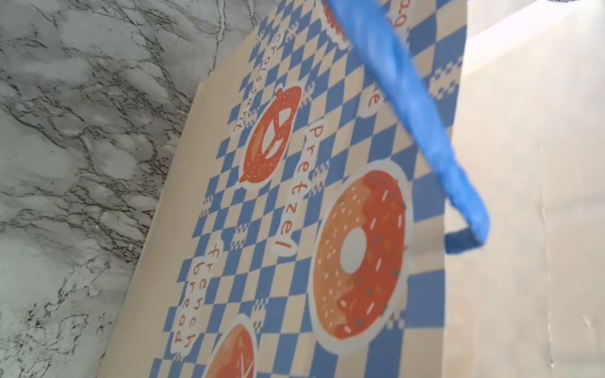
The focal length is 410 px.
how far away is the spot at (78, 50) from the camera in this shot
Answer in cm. 32.1 cm
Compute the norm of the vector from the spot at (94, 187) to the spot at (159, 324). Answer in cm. 12.4 cm
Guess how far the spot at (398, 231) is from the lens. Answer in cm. 10.0 cm
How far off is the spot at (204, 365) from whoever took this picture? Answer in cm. 16.8 cm
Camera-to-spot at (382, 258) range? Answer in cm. 10.3 cm
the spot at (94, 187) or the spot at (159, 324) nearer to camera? the spot at (159, 324)
